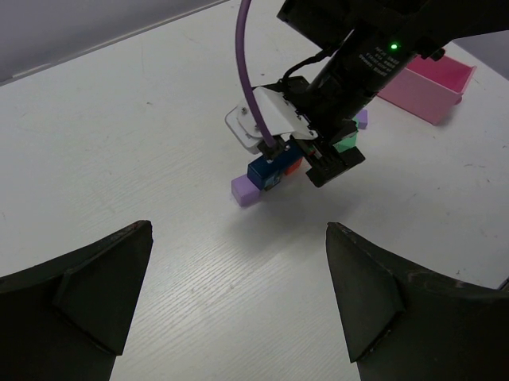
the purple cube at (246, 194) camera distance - 16.4 inches
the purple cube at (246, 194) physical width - 1.2 inches
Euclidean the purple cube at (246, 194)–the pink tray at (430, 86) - 13.3 inches
